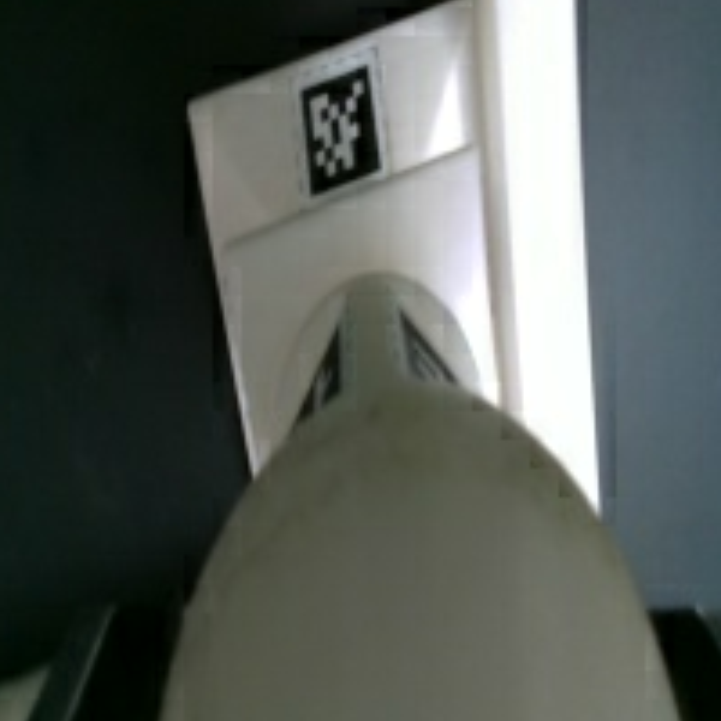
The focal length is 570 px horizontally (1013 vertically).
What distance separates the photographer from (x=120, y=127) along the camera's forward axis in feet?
0.577

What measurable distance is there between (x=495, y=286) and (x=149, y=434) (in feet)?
0.389

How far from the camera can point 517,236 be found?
6.26 inches

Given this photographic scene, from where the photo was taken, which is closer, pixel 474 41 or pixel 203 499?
pixel 474 41

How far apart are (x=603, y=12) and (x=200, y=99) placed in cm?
12.5

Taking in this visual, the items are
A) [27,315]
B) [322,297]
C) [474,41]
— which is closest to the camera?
[322,297]

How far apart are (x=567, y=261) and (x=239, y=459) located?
113 mm

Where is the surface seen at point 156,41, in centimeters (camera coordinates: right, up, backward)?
(-6.1, 5.4, -17.2)

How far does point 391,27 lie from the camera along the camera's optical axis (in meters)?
0.166

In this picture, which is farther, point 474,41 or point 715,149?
point 715,149

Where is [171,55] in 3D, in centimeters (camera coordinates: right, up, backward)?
(-5.7, 5.2, -17.3)

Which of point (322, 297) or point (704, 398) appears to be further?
point (704, 398)

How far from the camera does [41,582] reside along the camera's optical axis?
20.4 centimetres

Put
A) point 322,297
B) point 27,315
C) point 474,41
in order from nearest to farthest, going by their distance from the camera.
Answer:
point 322,297, point 474,41, point 27,315

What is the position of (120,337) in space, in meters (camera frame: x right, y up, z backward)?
(-0.079, 0.004, -0.189)

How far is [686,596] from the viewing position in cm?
22.0

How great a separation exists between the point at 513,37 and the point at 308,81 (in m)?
0.058

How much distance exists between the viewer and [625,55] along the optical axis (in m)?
0.179

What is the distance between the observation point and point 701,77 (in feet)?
0.596

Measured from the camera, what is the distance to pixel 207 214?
17.4 cm

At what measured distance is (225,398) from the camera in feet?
0.638
